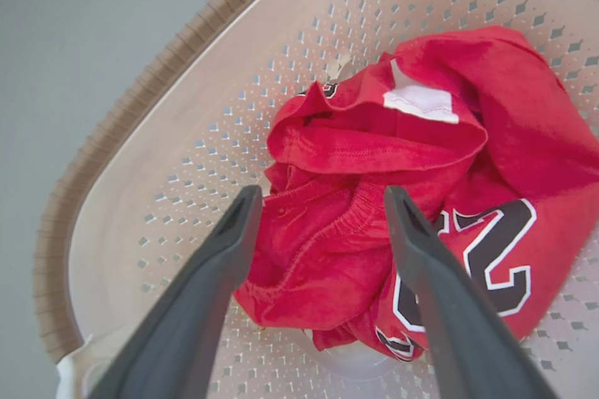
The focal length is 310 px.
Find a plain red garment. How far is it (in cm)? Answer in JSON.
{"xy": [338, 238], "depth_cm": 20.2}
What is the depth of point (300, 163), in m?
0.19
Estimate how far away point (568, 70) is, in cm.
18.0
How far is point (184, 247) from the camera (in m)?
0.18
